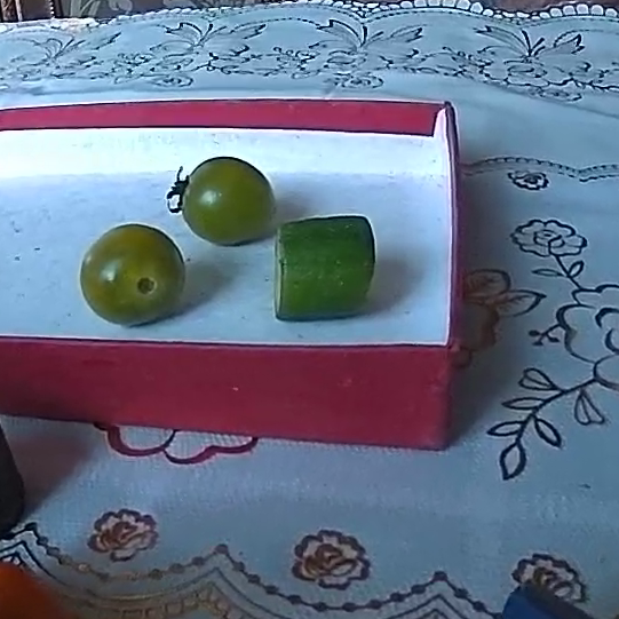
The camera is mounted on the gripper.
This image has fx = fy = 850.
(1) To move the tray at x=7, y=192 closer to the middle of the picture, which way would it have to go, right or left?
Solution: Right.
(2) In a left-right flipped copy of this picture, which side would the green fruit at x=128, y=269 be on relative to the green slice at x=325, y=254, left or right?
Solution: Right.
